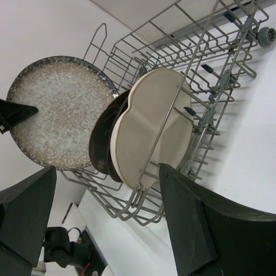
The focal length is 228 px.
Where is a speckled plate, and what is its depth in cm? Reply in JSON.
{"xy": [60, 118], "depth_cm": 54.2}
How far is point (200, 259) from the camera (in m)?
0.078
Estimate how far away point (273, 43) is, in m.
0.435
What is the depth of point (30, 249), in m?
0.103
